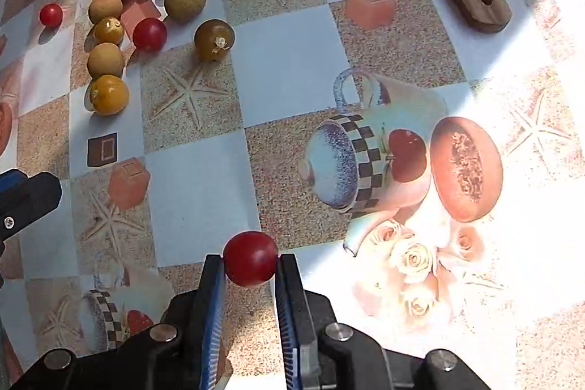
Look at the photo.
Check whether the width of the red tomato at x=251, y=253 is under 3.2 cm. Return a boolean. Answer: True
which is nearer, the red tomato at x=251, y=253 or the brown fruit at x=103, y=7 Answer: The red tomato is the nearer one.
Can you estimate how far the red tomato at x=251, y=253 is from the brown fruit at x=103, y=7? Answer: Estimated: 20.0 cm.
